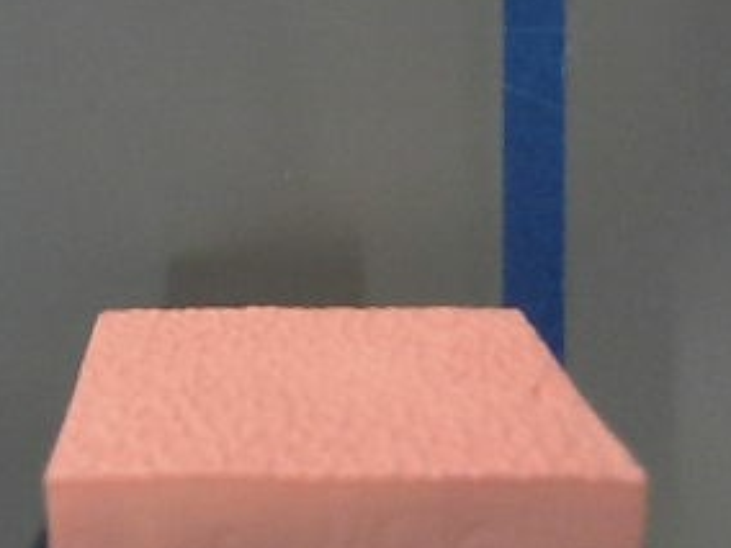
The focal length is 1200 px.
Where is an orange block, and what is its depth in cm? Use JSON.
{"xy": [333, 518], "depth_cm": 13.0}
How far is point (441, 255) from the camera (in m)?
0.192
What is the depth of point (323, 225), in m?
0.192
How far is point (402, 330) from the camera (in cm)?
17.2
